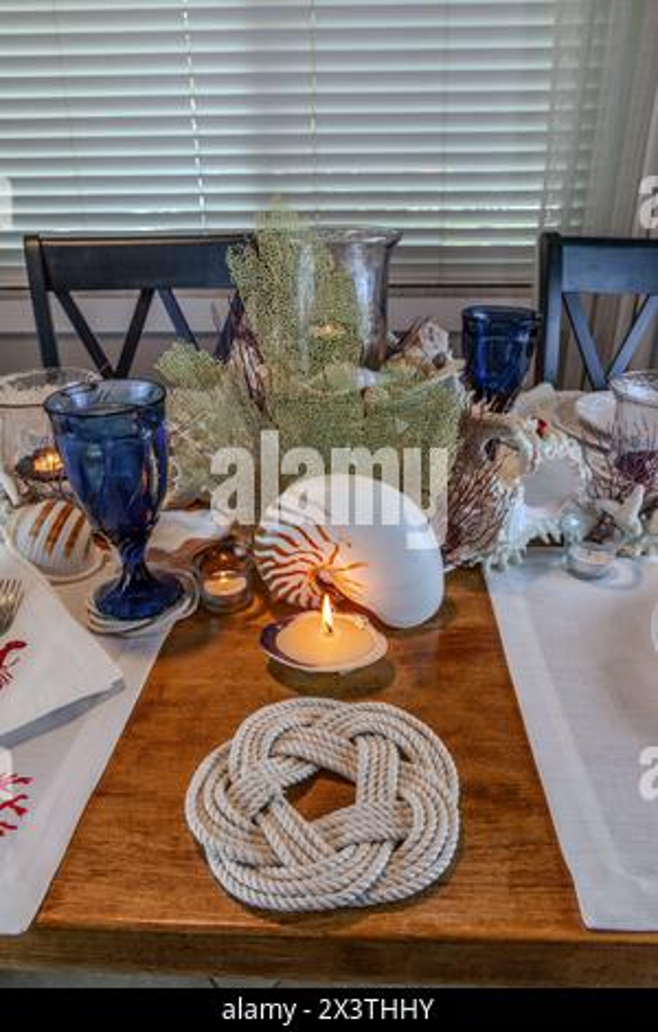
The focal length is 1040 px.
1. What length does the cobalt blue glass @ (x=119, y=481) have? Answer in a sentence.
Measured along its longest side, the cobalt blue glass @ (x=119, y=481) is about 7 inches.
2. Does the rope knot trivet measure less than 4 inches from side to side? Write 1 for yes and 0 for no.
0
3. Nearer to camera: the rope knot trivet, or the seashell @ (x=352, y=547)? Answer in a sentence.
Between the seashell @ (x=352, y=547) and the rope knot trivet, the nearer to the camera turns out to be the rope knot trivet.
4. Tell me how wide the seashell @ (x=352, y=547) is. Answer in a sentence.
For the seashell @ (x=352, y=547), the width is 6 inches.
